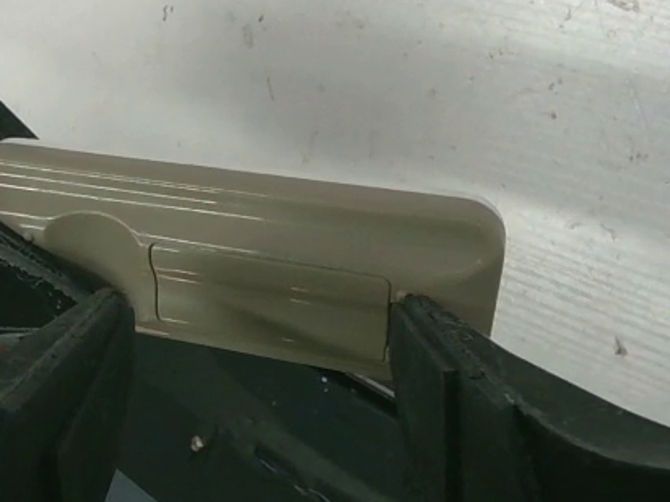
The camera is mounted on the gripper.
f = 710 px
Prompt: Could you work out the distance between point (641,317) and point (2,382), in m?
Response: 0.234 m

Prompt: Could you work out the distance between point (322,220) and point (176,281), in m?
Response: 0.039 m

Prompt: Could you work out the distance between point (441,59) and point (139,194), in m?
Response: 0.177 m

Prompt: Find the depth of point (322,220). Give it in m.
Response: 0.149 m

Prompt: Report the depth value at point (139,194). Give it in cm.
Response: 15.7 cm

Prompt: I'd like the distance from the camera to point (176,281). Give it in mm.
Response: 162 mm

